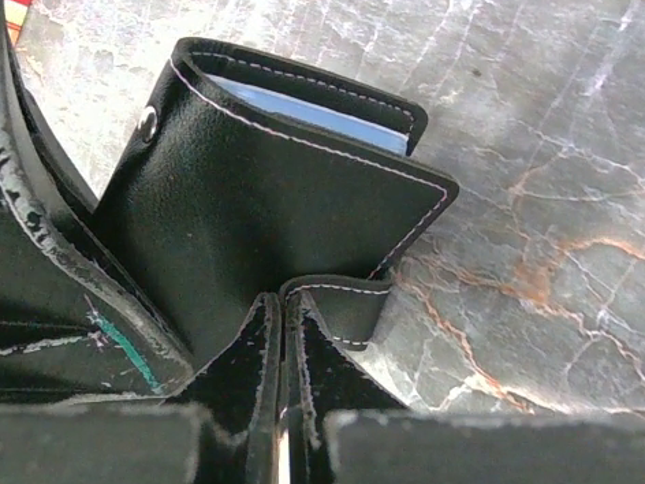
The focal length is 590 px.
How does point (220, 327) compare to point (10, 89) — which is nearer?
point (10, 89)

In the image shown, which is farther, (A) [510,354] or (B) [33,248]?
(A) [510,354]

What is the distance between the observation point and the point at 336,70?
180mm

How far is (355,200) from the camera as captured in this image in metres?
0.129

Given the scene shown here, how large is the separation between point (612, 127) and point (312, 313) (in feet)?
0.267

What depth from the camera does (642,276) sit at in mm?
133

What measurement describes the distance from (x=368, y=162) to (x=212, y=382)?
0.058 metres

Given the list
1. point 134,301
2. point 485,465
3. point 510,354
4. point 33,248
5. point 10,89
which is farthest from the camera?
point 510,354

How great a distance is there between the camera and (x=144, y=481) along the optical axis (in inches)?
1.23

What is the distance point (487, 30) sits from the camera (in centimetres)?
15.6

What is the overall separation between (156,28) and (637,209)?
179 millimetres

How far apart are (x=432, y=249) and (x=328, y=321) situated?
0.034 meters

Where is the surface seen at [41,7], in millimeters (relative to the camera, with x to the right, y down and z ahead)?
(-133, -111, 271)

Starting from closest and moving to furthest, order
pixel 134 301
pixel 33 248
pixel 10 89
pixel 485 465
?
pixel 485 465 < pixel 10 89 < pixel 33 248 < pixel 134 301

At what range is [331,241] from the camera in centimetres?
13.5

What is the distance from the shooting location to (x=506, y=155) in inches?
5.95

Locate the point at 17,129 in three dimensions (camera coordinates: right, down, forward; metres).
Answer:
(-0.042, -0.015, 0.078)

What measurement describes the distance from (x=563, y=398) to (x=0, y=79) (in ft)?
0.431

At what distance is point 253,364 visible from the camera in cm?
9.5

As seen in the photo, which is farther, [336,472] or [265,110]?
[265,110]

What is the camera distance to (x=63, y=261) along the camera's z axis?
10.0 cm

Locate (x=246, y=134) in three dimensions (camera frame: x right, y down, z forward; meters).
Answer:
(-0.014, -0.020, 0.110)

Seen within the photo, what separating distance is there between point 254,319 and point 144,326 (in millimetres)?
27
